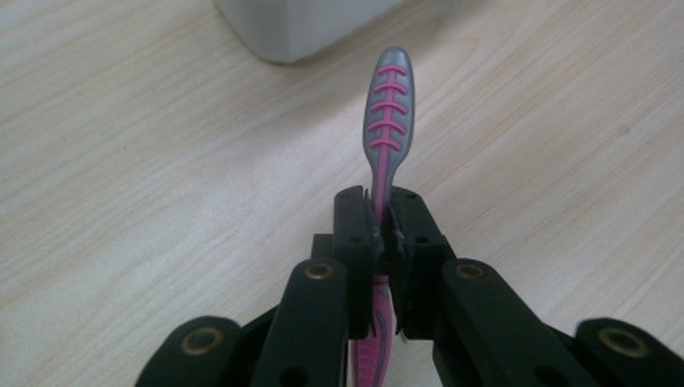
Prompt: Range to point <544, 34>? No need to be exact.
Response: 19 centimetres

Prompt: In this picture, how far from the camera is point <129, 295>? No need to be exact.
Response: 15 centimetres

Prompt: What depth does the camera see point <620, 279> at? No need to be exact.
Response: 18 centimetres

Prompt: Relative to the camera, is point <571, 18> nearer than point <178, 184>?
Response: No

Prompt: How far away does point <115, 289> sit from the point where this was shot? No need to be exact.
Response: 15 centimetres

